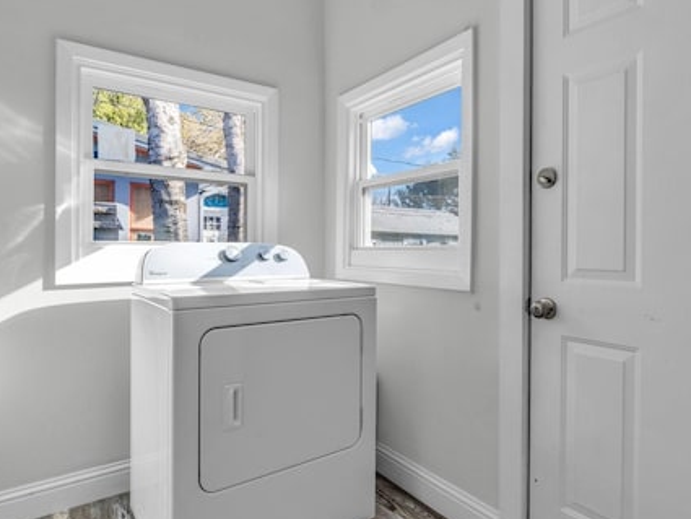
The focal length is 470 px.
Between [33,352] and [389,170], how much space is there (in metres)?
1.69

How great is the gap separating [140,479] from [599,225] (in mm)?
1768

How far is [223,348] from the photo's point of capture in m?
1.46

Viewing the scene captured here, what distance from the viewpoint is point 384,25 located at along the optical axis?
84.1 inches

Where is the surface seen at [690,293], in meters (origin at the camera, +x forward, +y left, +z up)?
(1.12, -0.87, -0.09)

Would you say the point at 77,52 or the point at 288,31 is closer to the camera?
the point at 77,52

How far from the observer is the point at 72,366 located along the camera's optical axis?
199 centimetres

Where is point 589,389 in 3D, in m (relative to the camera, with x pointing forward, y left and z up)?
(1.34, -0.73, -0.39)

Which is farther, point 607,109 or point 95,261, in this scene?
point 95,261

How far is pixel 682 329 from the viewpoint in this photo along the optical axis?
113 centimetres

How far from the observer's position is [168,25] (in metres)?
2.16

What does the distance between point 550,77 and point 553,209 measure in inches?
16.6

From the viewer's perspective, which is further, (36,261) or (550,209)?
(36,261)

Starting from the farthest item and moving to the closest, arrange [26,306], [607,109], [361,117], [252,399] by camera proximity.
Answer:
[361,117] > [26,306] > [252,399] > [607,109]

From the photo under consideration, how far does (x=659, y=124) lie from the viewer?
1.17 m

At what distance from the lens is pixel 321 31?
8.48 feet

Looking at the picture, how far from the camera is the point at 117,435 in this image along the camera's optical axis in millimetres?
2089

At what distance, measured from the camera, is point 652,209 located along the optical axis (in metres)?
1.19

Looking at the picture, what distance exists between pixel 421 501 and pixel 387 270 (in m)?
0.99

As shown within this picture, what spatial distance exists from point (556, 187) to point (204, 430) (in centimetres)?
132

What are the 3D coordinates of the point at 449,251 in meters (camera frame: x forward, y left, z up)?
(1.91, -0.44, 0.03)

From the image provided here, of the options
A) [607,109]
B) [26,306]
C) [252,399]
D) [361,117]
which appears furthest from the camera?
[361,117]

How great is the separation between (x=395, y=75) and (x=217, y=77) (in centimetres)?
87
